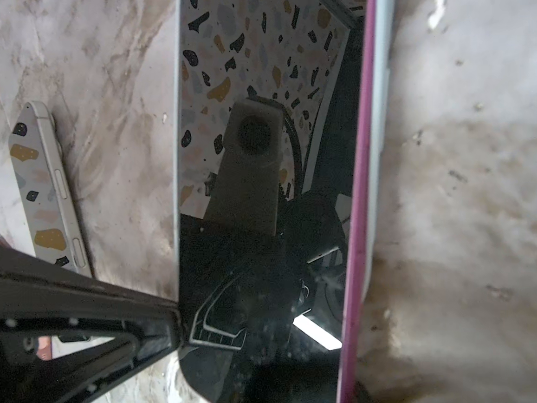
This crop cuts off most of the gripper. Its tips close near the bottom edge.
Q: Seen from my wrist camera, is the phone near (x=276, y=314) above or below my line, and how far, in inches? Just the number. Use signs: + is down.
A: -0.8
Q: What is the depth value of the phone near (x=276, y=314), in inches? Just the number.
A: 3.8
